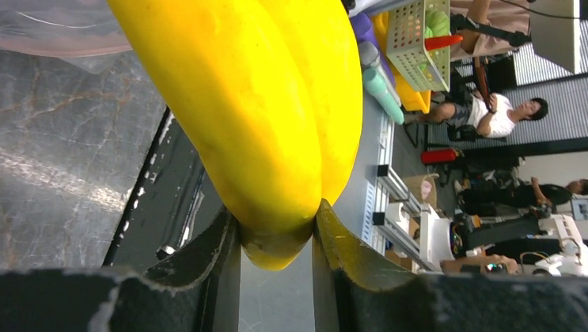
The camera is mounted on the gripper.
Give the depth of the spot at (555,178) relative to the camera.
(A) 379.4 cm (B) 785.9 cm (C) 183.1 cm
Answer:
A
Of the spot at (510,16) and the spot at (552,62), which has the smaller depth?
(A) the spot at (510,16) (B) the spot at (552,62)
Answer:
B
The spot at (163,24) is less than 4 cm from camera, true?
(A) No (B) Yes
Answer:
A
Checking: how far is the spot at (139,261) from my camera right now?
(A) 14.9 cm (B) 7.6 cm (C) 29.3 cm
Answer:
B
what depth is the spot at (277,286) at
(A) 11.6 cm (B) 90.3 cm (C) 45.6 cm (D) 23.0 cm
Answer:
C
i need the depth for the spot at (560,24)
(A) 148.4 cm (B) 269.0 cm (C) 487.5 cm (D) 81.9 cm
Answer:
D
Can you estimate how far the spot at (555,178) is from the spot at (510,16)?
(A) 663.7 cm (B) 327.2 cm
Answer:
B
